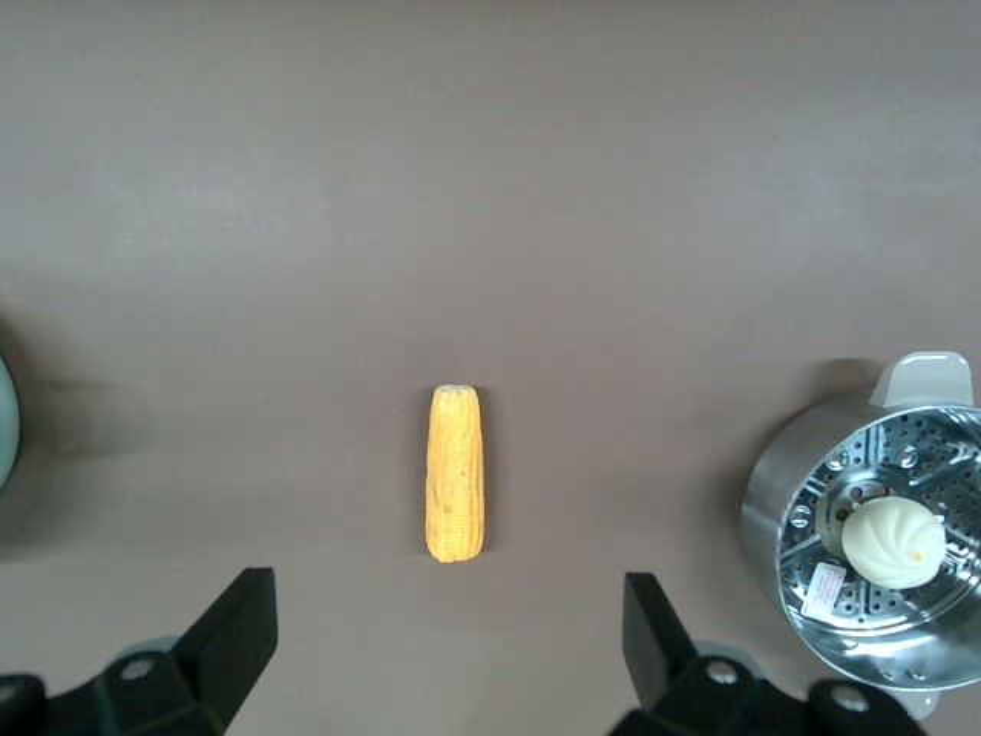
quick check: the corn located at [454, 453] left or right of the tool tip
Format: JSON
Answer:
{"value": "left"}
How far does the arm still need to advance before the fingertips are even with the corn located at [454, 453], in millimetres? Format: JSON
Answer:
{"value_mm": 337}
